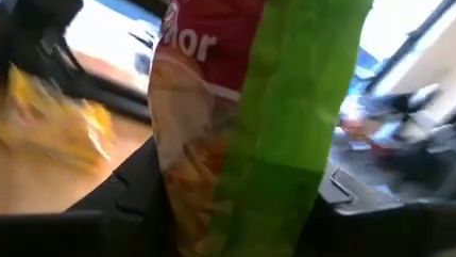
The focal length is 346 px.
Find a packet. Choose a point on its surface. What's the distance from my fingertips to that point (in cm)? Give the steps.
Where the fingertips would meet: pixel (218, 143), depth ~ 10.9 cm
Packet: pixel (264, 74), depth ~ 6.1 cm
Ahead = object depth - fingertip depth = 6.1 - 10.9 = -4.8 cm
Right of the fingertips ~ 0.4 cm
Down from the fingertips ~ -2.0 cm
Distance = sqrt(ahead**2 + right**2 + down**2) = sqrt((-4.8)**2 + 0.4**2 + (-2.0)**2) = 5.2 cm
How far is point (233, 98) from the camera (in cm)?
6.4
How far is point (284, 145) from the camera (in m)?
0.06
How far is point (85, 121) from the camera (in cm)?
43.3
